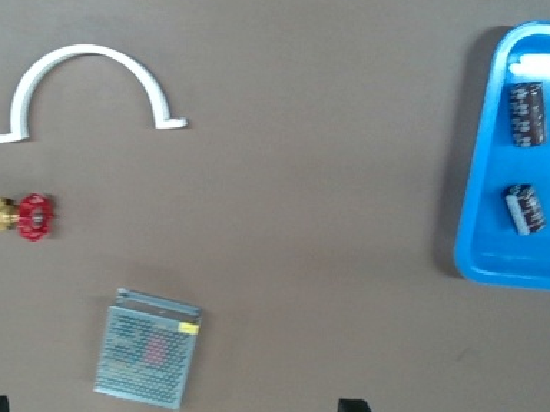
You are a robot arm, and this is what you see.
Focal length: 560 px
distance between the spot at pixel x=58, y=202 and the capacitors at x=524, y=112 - 493 mm
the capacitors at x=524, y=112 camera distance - 575 mm
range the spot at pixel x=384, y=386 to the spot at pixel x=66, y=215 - 419 mm
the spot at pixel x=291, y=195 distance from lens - 610 mm
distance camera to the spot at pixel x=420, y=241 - 629 mm
